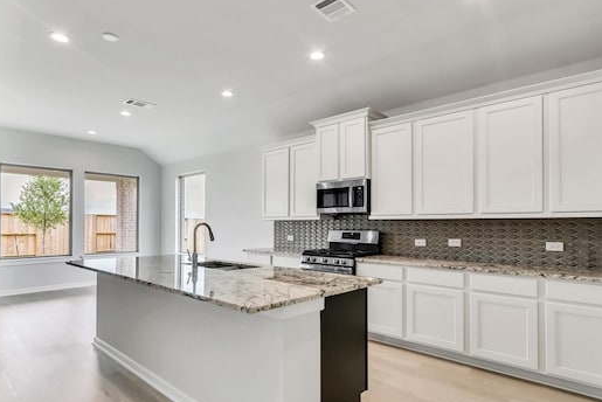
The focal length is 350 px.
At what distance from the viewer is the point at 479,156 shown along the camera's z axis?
323 cm

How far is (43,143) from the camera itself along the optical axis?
6.06m

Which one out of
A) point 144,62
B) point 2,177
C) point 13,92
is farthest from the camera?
point 2,177

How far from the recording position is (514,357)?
9.11ft

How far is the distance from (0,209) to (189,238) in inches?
125

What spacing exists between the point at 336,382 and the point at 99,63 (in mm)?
3562

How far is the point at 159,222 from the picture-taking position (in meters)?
7.64

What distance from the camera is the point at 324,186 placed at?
429cm

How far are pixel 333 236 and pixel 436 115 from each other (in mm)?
1876

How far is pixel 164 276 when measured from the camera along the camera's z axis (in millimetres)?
2217

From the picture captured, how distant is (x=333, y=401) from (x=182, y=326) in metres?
1.09

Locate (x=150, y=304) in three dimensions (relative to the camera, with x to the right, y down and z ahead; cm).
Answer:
(-116, 80, 265)

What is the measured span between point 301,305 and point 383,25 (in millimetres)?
2241

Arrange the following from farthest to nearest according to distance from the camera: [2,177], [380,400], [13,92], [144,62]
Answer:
[2,177], [13,92], [144,62], [380,400]

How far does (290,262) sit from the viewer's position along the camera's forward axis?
4513mm

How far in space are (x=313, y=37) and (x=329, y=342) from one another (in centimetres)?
238

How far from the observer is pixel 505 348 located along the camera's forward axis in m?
2.83

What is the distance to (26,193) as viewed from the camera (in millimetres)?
5939

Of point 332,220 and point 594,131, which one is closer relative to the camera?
point 594,131

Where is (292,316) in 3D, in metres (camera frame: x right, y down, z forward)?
(-0.04, 0.58, 1.74)

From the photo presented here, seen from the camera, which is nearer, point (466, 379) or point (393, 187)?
point (466, 379)

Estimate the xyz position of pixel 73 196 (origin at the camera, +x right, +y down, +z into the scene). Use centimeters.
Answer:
(-419, -7, 635)
